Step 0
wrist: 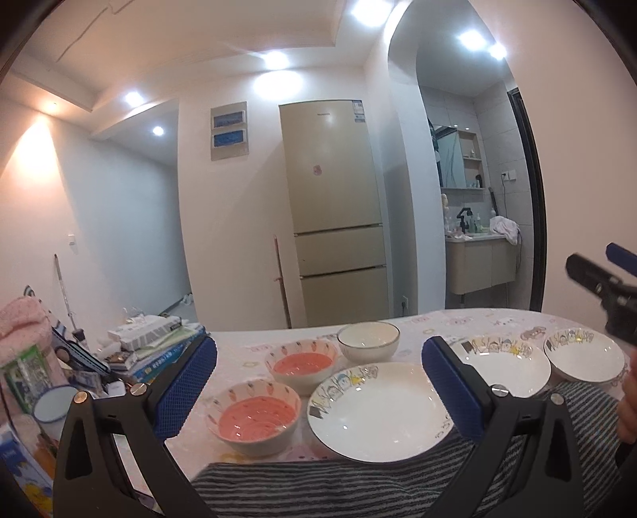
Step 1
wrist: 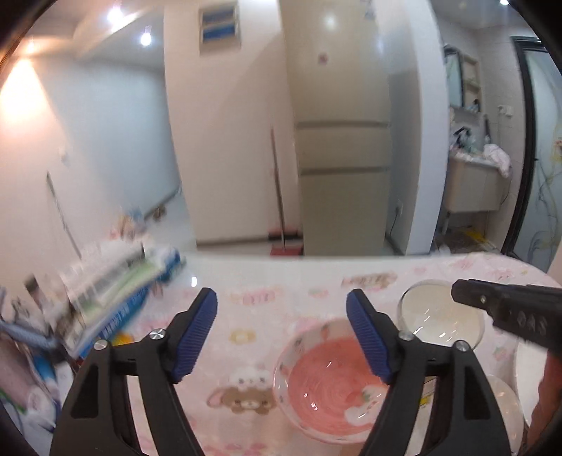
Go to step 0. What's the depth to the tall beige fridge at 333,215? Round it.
1.4 m.

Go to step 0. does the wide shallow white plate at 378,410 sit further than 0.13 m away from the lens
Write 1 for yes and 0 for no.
1

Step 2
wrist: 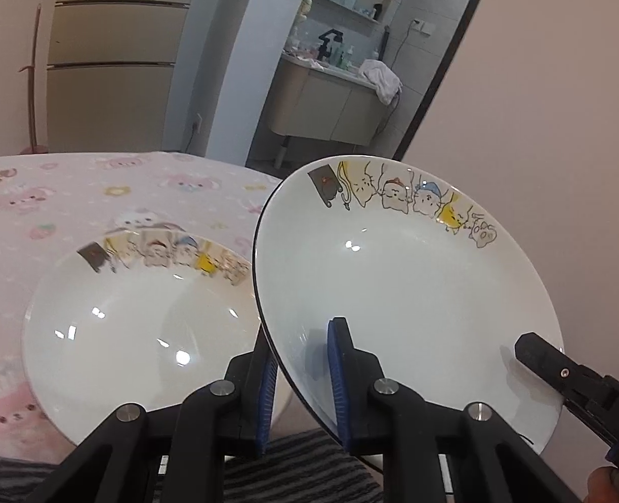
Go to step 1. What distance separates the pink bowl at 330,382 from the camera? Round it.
0.2 m.

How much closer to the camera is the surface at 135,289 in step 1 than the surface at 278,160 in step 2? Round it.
1.8 m.

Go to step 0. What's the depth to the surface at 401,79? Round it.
1.3 m.

